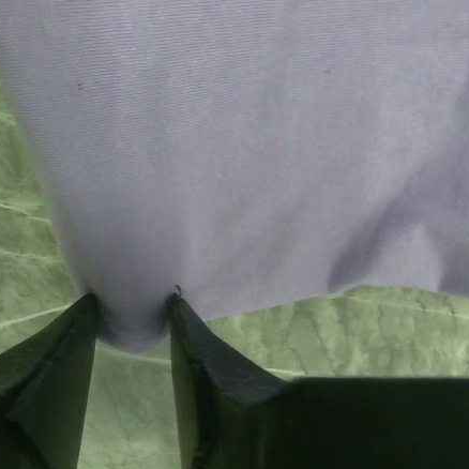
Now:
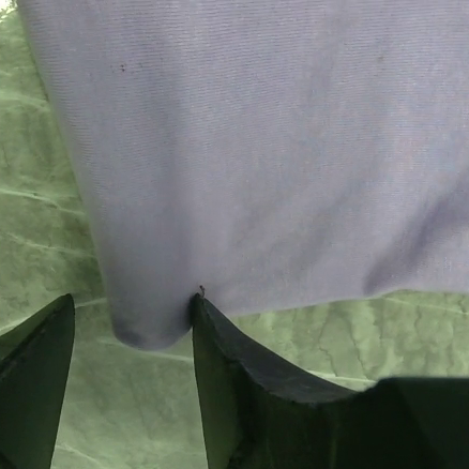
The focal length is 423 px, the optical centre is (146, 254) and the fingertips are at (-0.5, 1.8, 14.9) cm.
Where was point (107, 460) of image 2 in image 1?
[86, 463]
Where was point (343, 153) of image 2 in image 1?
[299, 160]
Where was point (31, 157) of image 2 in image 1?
[0, 169]
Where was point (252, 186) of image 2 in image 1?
[215, 195]
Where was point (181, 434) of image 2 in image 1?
[157, 434]
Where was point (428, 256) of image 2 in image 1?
[382, 254]
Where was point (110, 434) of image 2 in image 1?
[88, 436]
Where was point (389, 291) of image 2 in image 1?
[348, 289]
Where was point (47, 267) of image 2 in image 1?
[20, 273]
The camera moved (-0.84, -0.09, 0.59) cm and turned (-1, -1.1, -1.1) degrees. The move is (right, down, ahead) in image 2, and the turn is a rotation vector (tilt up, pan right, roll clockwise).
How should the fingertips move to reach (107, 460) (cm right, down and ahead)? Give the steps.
Match in image 1: (86, 463)
Lens distortion: small
Without the rotation = (86, 463) rotated by (1, 1.1, 1.1) degrees = (91, 452)
Parallax in x = 91 − 107 = -16 px
Pixels from centre = 91 − 146 = -55 px
Depth = (focal length × move right − pixels from centre × move ahead) / parallax = (423 × (-0.84) − (-55) × 0.59) / (-16) = (-355.32 − (-32.45)) / (-16) = -322.87 / (-16) = 20.2 cm
Right of the camera = (x − centre x) × depth / focal length = (107 − 146) × 20.2 / 423 = -1.9 cm
Down from the camera = (y − centre y) × depth / focal length = (460 − 254) × 20.2 / 423 = 9.8 cm
From the fingertips = (right, down, depth) − fingertips = (-1.9, 9.8, 20.2) − (-0.5, 1.8, 14.9) = (-1.4, 8.0, 5.3) cm
Between the fingers? no
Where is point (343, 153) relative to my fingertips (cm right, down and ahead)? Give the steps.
Match in image 1: (299, 160)
Lens distortion: small
Without the rotation = (299, 160) rotated by (1, 1.1, 1.1) degrees = (311, 155)
Parallax in x = 311 − 343 = -32 px
Pixels from centre = 311 − 146 = 165 px
Depth = (focal length × move right − pixels from centre × move ahead) / parallax = (423 × (-0.84) − 165 × 0.59) / (-32) = (-355.32 − 97.35) / (-32) = -452.67 / (-32) = 14.1 cm
Right of the camera = (x − centre x) × depth / focal length = (343 − 146) × 14.1 / 423 = 6.6 cm
Down from the camera = (y − centre y) × depth / focal length = (153 − 254) × 14.1 / 423 = -3.4 cm
From the fingertips = (right, down, depth) − fingertips = (6.6, -3.4, 14.1) − (-0.5, 1.8, 14.9) = (7.1, -5.2, -0.8) cm
Between the fingers? no
